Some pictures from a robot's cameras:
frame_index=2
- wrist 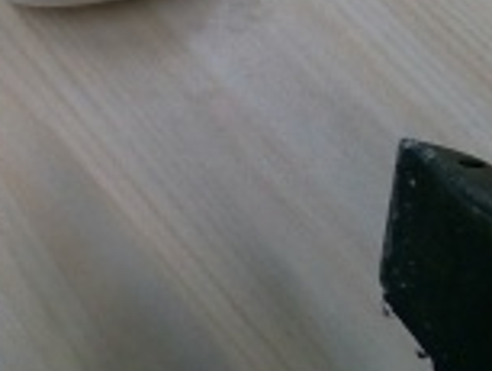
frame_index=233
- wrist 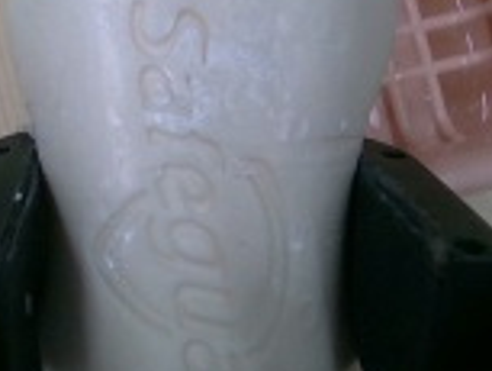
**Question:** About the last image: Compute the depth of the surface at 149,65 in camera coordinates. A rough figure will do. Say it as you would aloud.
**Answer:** Seven centimetres

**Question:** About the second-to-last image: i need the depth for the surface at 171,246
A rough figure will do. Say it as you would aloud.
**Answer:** Fourteen centimetres

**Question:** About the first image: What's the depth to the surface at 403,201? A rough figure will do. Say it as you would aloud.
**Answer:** Ten centimetres

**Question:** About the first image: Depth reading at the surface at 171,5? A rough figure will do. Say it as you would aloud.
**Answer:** Fifteen centimetres

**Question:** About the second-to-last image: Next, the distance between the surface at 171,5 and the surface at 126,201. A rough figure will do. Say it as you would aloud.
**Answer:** Four centimetres

